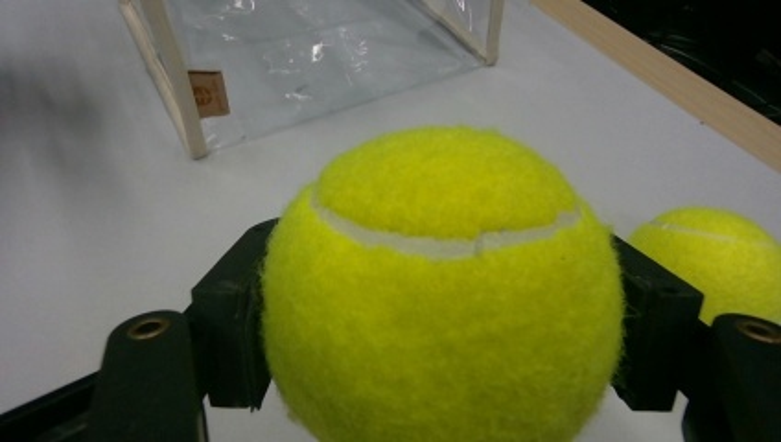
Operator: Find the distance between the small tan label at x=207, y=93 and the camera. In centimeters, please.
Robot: 22.6 centimeters
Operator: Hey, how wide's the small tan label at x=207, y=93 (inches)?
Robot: 0.7 inches
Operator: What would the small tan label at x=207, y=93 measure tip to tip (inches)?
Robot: 1.0 inches
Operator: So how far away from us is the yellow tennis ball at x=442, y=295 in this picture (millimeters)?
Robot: 53 millimeters
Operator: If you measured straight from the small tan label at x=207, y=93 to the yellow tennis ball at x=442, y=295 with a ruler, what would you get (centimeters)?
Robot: 22.1 centimeters
